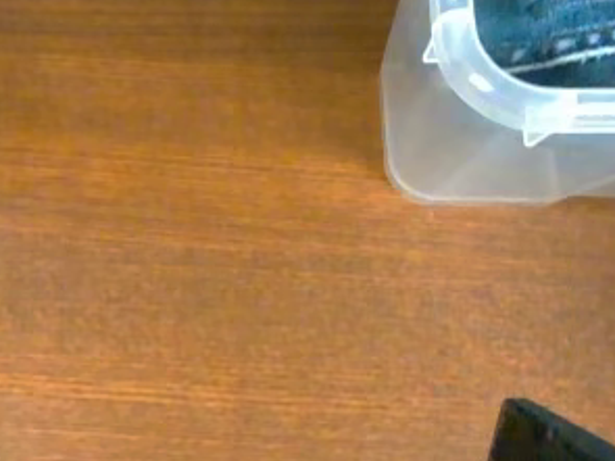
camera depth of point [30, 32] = 329 mm
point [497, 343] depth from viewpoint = 319 mm
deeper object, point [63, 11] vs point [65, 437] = point [63, 11]
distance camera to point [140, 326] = 297 mm
